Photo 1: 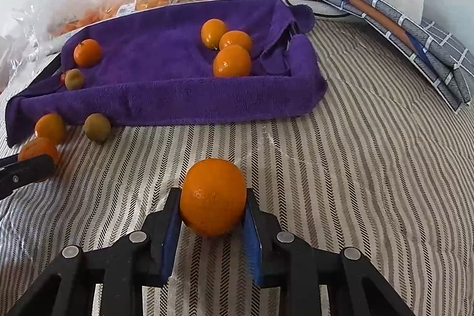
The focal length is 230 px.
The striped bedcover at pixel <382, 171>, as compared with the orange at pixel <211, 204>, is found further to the right in the image.
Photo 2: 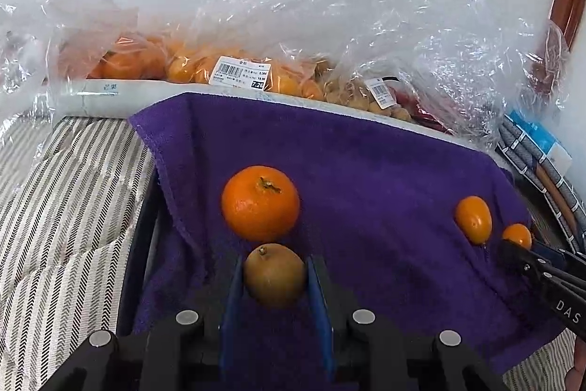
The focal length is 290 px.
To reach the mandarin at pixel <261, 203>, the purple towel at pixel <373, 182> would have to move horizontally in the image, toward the left.
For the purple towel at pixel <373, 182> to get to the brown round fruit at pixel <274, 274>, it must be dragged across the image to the left.
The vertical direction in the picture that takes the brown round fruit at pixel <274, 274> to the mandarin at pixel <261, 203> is up.
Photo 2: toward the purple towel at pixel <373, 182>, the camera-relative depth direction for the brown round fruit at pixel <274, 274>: farther
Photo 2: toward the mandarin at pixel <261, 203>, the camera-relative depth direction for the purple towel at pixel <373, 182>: closer
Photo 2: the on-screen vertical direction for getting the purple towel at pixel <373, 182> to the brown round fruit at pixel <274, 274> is down
